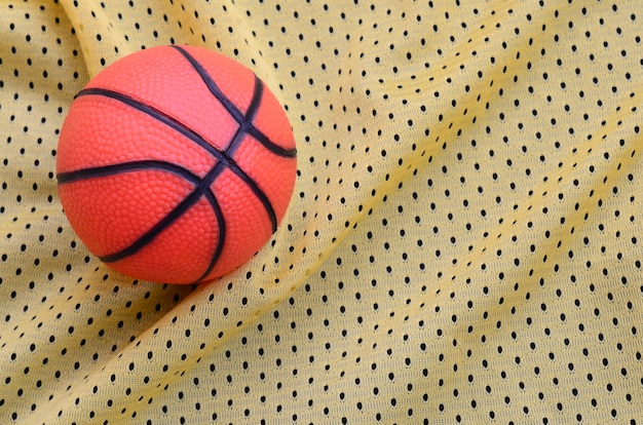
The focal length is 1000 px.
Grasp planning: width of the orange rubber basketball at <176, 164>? Looks like 75 millimeters.
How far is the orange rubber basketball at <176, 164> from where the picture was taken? The depth is 304 millimeters.
